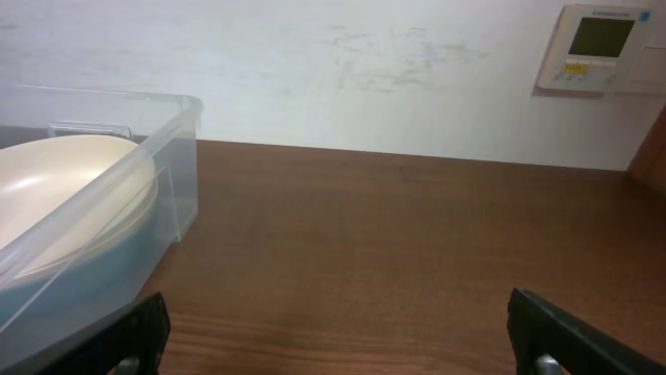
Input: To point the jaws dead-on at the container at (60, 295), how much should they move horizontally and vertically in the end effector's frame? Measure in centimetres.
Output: left 17.0cm; down 7.9cm
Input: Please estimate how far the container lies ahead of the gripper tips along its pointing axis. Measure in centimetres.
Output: 9.0cm
